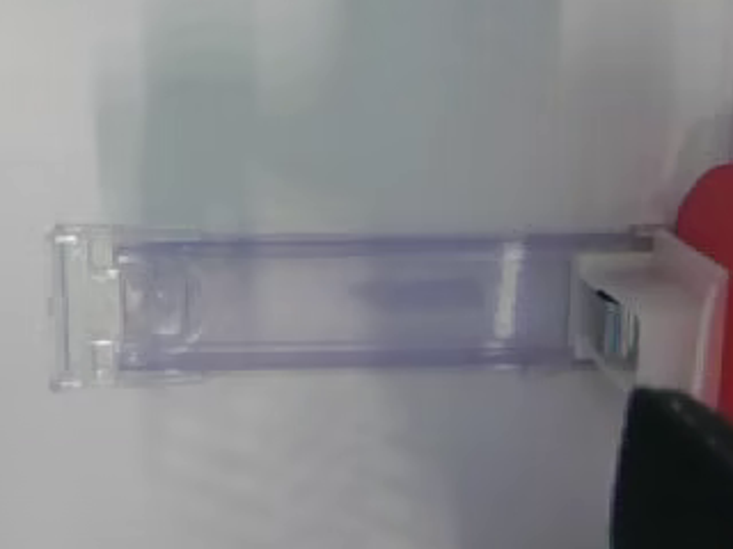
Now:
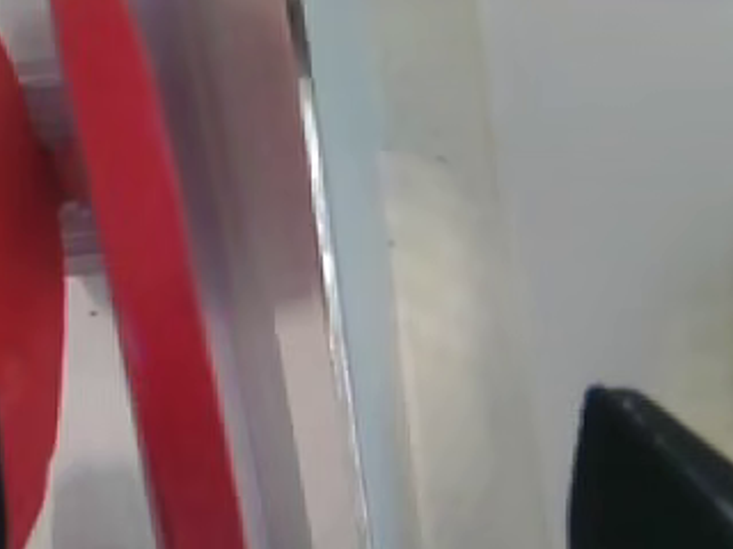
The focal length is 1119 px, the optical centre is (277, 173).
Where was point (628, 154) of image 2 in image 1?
out of view
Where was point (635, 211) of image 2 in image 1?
out of view
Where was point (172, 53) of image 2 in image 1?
out of view
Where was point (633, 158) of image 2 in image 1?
out of view
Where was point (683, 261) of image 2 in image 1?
out of view
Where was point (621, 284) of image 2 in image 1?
out of view
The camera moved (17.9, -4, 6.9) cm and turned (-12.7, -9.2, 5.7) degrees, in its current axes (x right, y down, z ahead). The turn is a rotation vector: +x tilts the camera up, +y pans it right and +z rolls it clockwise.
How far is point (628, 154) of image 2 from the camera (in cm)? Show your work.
In image 1: out of view, so can't triangulate
Depth by eye ≈ 18.3 cm
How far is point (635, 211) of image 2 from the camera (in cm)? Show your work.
In image 1: out of view, so can't triangulate
Depth by eye ≈ 18.7 cm
